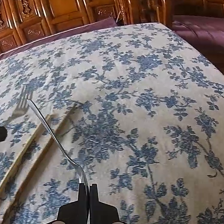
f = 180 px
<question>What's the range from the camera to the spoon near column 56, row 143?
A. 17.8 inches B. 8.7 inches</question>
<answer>B.</answer>
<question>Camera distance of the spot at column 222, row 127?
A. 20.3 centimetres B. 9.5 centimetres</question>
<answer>A.</answer>
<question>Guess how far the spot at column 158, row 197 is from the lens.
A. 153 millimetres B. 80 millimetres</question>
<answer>A.</answer>
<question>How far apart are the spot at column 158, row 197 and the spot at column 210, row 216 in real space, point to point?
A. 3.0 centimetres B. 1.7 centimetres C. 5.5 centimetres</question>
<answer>C.</answer>
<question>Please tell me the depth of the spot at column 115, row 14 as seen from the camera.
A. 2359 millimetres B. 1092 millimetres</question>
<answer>B.</answer>
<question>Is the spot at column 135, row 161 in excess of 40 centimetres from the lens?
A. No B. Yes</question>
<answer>A.</answer>
